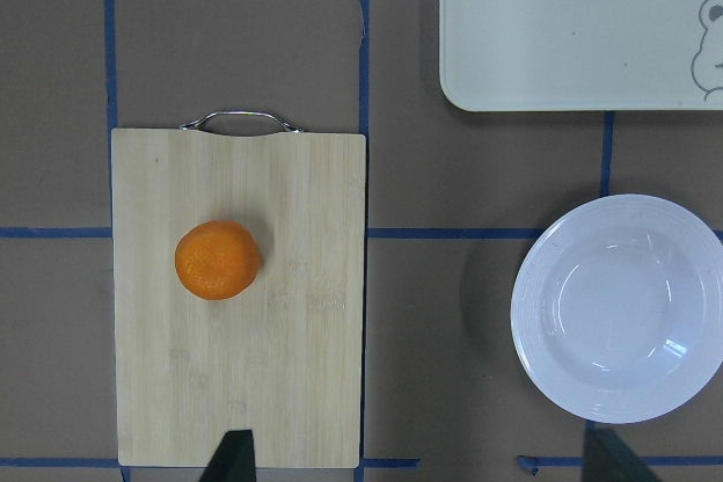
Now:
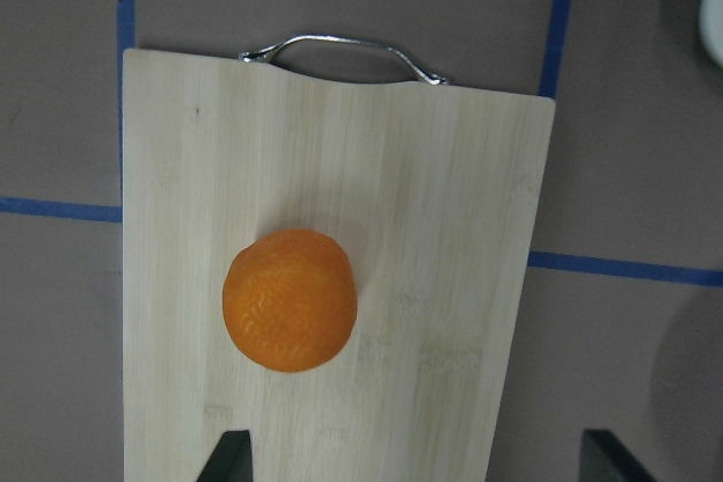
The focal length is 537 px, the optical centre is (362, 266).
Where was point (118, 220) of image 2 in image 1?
[109, 235]
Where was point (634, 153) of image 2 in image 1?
[417, 162]
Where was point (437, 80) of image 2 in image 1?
[296, 130]
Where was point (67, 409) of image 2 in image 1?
[76, 368]
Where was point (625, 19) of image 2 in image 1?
[397, 88]
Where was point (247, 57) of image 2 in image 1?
[184, 127]
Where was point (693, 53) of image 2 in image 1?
[439, 103]
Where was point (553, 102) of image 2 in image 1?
[363, 136]
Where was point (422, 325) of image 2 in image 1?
[305, 278]
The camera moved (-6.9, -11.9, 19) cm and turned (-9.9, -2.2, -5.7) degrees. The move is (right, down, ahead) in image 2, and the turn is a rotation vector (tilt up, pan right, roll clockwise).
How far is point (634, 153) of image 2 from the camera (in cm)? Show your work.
Match in image 1: (417, 162)
Lens distortion: small
Without the rotation = (417, 162) rotated by (9.9, 2.2, 5.7) degrees = (457, 68)
Disparity in x = 457 − 634 = -177 px
Pixels from centre = 457 − 362 = 95 px
Depth = (focal length × move right − pixels from centre × move ahead) / disparity = (537 × (-6.9) − 95 × 19) / (-177) = (-3705.3 − 1805) / (-177) = -5510.3 / (-177) = 31.1 cm
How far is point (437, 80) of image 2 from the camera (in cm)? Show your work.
Match in image 1: (296, 130)
Lens distortion: small
Without the rotation = (296, 130) rotated by (9.9, 2.2, 5.7) degrees = (333, 21)
Disparity in x = 333 − 437 = -104 px
Pixels from centre = 333 − 362 = -29 px
Depth = (focal length × move right − pixels from centre × move ahead) / disparity = (537 × (-6.9) − (-29) × 19) / (-104) = (-3705.3 − (-551)) / (-104) = -3154.3 / (-104) = 30.3 cm
